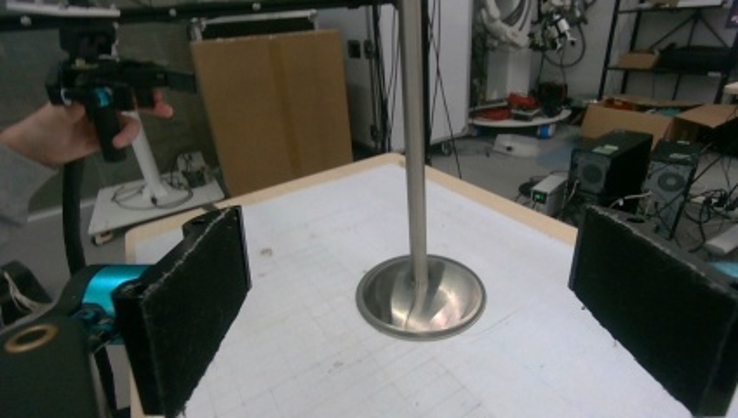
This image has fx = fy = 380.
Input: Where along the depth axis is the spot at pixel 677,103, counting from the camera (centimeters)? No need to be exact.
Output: About 232 cm from the camera.
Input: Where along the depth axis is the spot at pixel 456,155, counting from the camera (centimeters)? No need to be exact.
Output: About 257 cm from the camera.
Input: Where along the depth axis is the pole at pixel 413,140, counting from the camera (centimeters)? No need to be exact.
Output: About 34 cm from the camera.
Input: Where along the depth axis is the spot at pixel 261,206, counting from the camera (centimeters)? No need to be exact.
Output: About 68 cm from the camera.
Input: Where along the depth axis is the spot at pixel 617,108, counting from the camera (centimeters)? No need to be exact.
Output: About 232 cm from the camera.
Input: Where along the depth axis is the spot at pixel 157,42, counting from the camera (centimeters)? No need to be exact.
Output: About 216 cm from the camera.
